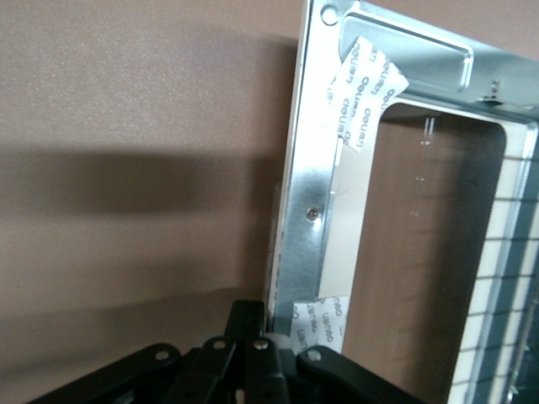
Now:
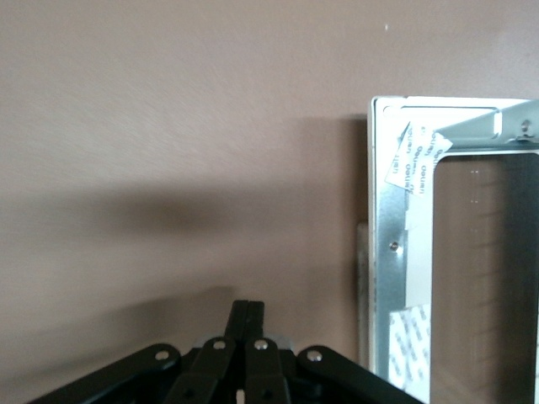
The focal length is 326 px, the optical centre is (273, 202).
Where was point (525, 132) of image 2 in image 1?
[494, 93]
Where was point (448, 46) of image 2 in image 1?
out of view
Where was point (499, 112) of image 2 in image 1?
[471, 57]
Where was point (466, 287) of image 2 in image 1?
[397, 279]
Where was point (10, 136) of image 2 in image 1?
out of view
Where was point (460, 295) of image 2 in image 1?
[388, 288]
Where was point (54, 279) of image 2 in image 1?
out of view
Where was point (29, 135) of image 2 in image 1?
out of view
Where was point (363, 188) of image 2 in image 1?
[287, 136]
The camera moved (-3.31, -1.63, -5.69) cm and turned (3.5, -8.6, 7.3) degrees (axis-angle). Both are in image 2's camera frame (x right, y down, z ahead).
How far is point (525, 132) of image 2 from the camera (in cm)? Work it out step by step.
Same point in image 1: (494, 93)
Lens distortion: small
With the camera's turn undone = (494, 93) rotated by (-3.5, 8.6, -7.3) degrees = (551, 70)
Disparity in y = 70 - 132 = -62 px
Pixels from centre = 70 - 202 = -132 px
Depth = (focal length * move down - pixels from centre * move ahead) / disparity = (326 * (-1.63) - (-132) * (-5.69)) / (-62) = (-531.38 - 751.08) / (-62) = -1282.46 / (-62) = 20.7 cm
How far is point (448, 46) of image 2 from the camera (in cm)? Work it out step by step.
Same point in image 1: out of view, so can't triangulate
Estimated depth ≈ 23.1 cm
